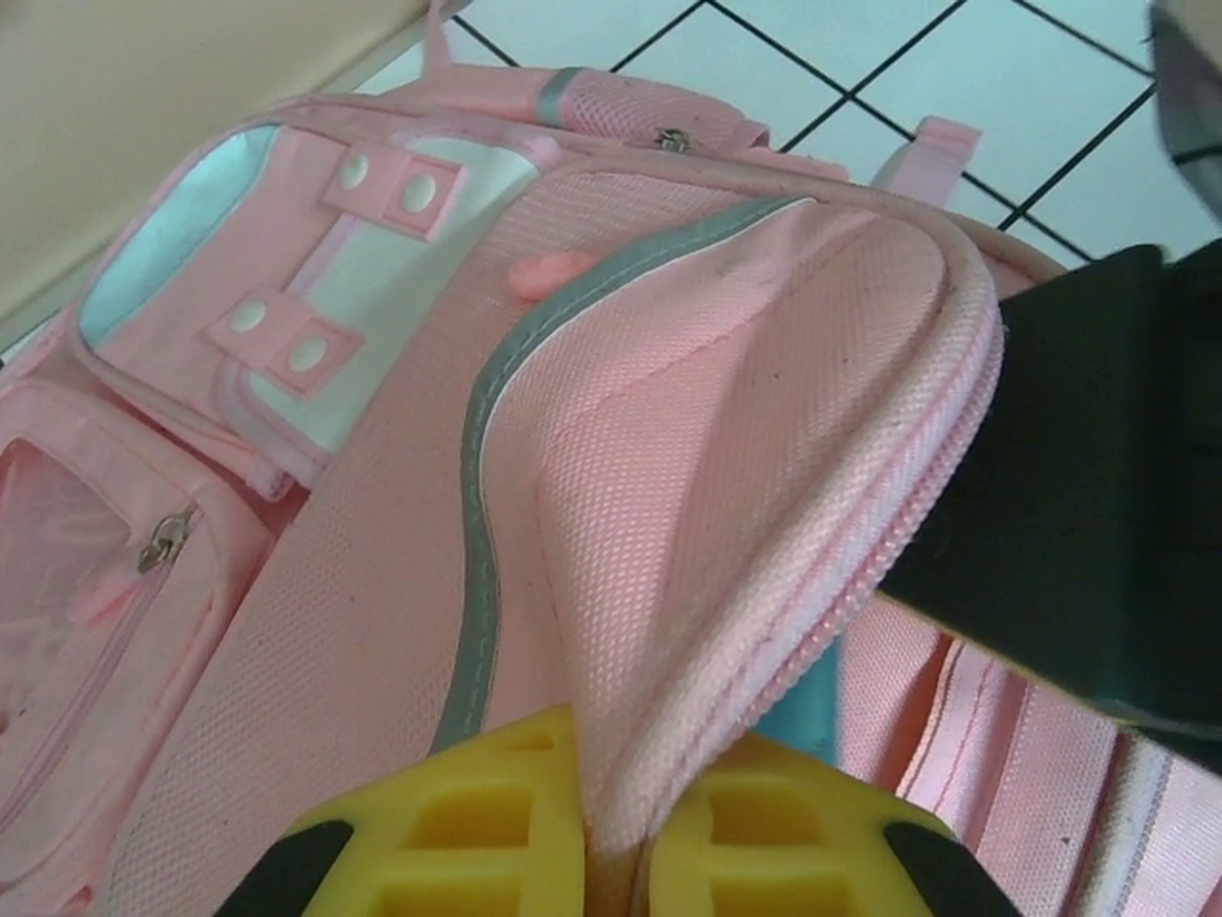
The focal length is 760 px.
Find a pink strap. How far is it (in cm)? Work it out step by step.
Position in the image: (927, 170)
Opposite edges: (903, 147), (961, 176)
Span in the image = √((961 − 903)² + (176 − 147)²) = 65 px
Actual span ≈ 3.0 cm
Depth = focal length × actual span ÷ span in the image = 760 × 3.0 ÷ 65 = 35.1 cm
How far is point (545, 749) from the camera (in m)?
0.078
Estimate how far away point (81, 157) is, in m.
0.366
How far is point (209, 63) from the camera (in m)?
0.377
